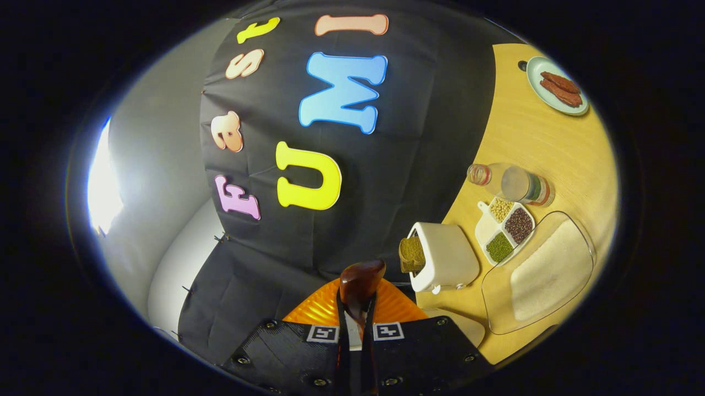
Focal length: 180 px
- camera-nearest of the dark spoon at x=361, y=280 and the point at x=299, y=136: The dark spoon at x=361, y=280.
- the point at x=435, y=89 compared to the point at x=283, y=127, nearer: The point at x=435, y=89.
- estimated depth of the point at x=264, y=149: 67.8 cm.
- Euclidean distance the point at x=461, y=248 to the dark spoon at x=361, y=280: 43.3 cm.
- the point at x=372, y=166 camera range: 64.6 cm.
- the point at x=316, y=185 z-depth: 73.2 cm.
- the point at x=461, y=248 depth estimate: 40.3 cm.
